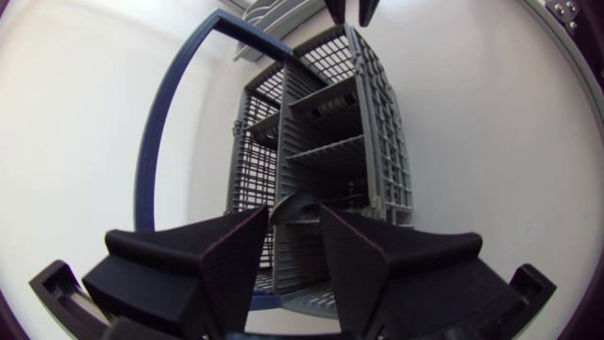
> How far into the scene is point (206, 160), counting from the camera? (Unit: centimetres) Just the number.
58.0
> What's the depth of point (283, 23) in this frame? (Unit: centimetres) Just the number.
41.9
> Tell me the distance from the viewpoint to point (329, 90). (Unit: centimetres) Just the number.
16.3
> How far is point (286, 163) from me, looking through this camera? (Unit: centimetres) Just the number.
16.8
> What's the depth to point (119, 199)? (Unit: centimetres) Just the number.
44.7
> From this vantage point, how far off is point (246, 110)? (Unit: centimetres) Just the number.
24.3
> Measure how far point (283, 23) and point (286, 163) are from each other. (Unit: centimetres) Just the number.
39.4
> What's the depth of point (420, 95) in this frame? (Unit: centimetres) Just the number.
21.0
